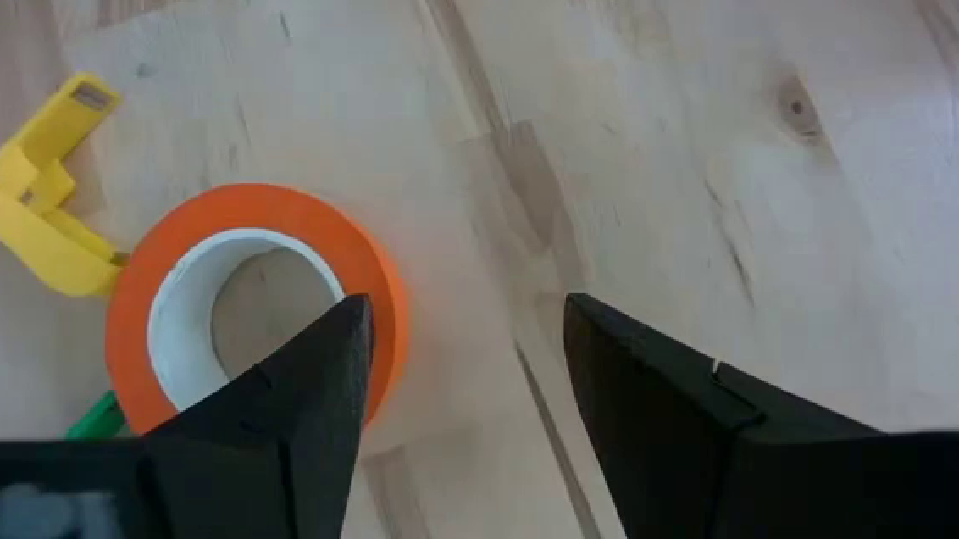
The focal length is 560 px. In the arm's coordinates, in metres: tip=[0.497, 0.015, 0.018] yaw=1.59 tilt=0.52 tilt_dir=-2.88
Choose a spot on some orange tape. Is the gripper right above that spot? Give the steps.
Orange tape: at (249, 207)
Where the gripper would land: (484, 324)
Offset right in the picture ≈ -0.049 m
Offset up in the picture ≈ 0.025 m
Picture right, in the arm's axes = (cos(yaw), sin(yaw)) = (cos(1.59), sin(1.59)) = (-0.019, 1.000)
Picture up, in the arm's axes = (-sin(yaw), cos(yaw)) = (-1.000, -0.019)
Move = offset right × picture right + offset up × picture up = -0.049 × (-0.019, 1.000) + 0.025 × (-1.000, -0.019) = (-0.024, -0.049) m
New position = tip + move = (0.497, 0.015) + (-0.024, -0.049) = (0.473, -0.034) m
Distance to move = √((-0.024)² + (-0.049)²) = 0.055 m
Lined up (within 0.02 m)? 0.055 ≥ 0.02, so no
